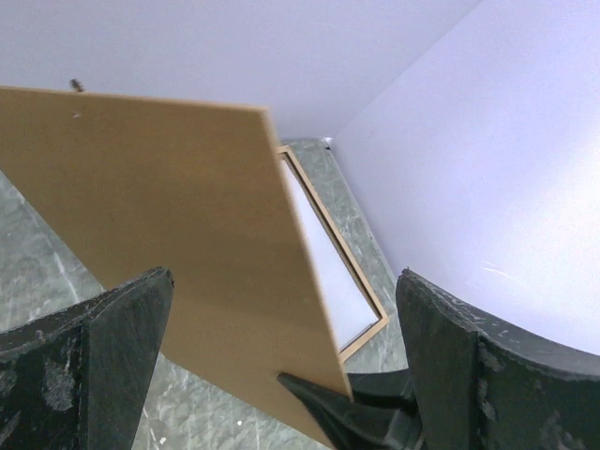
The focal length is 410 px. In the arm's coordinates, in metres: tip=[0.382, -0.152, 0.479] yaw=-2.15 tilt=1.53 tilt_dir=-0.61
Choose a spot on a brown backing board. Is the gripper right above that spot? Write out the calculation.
Brown backing board: at (140, 171)
Where the gripper would land: (64, 436)
Offset right in the picture ≈ -0.051 m, ignoring height (the point only appears right of the landing spot because of the viewpoint)
Offset up in the picture ≈ 0.074 m
Picture right, in the arm's axes = (cos(yaw), sin(yaw)) = (cos(-2.15), sin(-2.15)) = (-0.547, -0.837)
Picture up, in the arm's axes = (-sin(yaw), cos(yaw)) = (0.837, -0.547)
Move = offset right × picture right + offset up × picture up = -0.051 × (-0.547, -0.837) + 0.074 × (0.837, -0.547) = (0.090, 0.002) m
Target = tip + move = (0.382, -0.152) + (0.090, 0.002) = (0.472, -0.150) m
Length of the move = √(0.090² + 0.002²) = 0.090 m
Lined up (within 0.02 m)? 0.090 ≥ 0.02, so no
